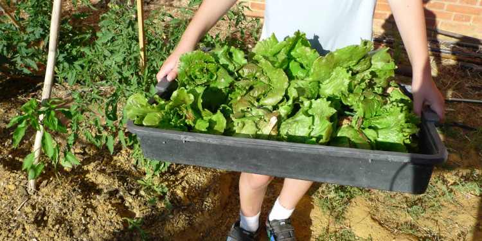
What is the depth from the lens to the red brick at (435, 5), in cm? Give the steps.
Opposite edges: (424, 5), (445, 5)
Actual size parallel to the image plane ≈ 29.4 cm
Size in pixels = 445 - 424 = 21 px
Focal length ≈ 370 px
Depth = focal length · actual size / size in pixels = 370 · 29.4 / 21 = 518.0 cm
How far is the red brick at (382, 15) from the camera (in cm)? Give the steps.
Opposite edges: (373, 16), (390, 15)
Actual size parallel to the image plane ≈ 24.4 cm
Size in pixels = √((390 - 373)² + (16 - 15)²) = 17 px
Depth = focal length · actual size / size in pixels = 370 · 24.4 / 17 = 531.1 cm
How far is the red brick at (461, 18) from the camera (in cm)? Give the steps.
Opposite edges: (452, 18), (471, 18)
Actual size parallel to the image plane ≈ 25.9 cm
Size in pixels = 471 - 452 = 19 px
Depth = focal length · actual size / size in pixels = 370 · 25.9 / 19 = 504.4 cm
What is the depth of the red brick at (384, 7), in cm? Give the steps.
Opposite edges: (375, 8), (390, 8)
Actual size parallel to the image plane ≈ 21.3 cm
Size in pixels = 390 - 375 = 15 px
Depth = focal length · actual size / size in pixels = 370 · 21.3 / 15 = 525.4 cm
